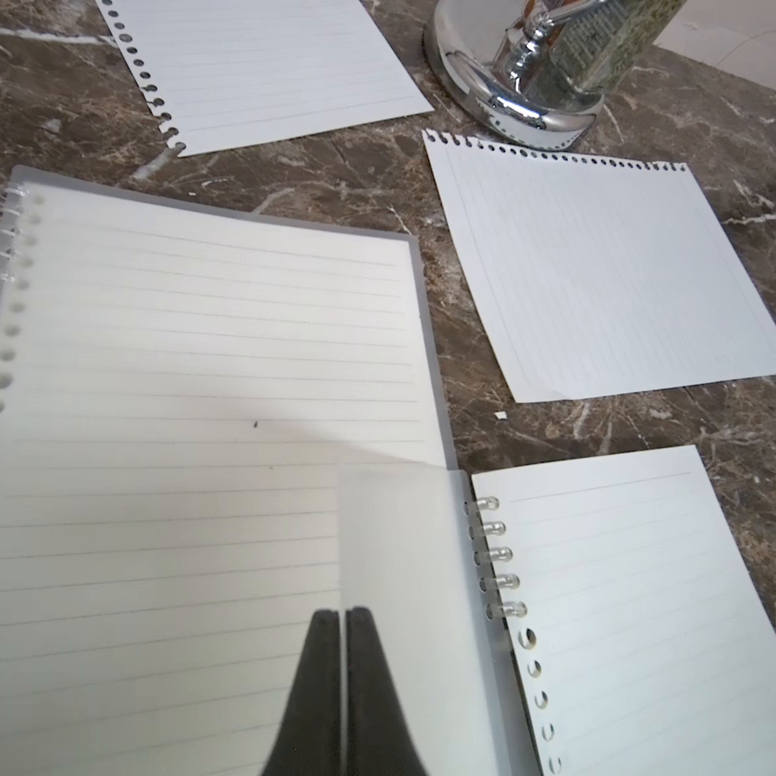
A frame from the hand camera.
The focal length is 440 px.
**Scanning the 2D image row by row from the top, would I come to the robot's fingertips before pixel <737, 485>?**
no

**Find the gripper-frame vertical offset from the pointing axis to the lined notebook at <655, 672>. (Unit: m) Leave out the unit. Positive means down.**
0.098

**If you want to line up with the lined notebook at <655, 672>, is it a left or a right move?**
right

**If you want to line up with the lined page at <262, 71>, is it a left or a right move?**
left

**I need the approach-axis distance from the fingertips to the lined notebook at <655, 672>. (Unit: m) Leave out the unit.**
0.052

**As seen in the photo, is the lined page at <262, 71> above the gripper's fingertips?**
yes

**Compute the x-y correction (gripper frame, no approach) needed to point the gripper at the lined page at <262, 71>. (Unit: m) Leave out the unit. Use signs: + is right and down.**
[-0.045, -0.128]

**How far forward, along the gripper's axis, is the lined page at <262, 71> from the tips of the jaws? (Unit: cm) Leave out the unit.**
25.2

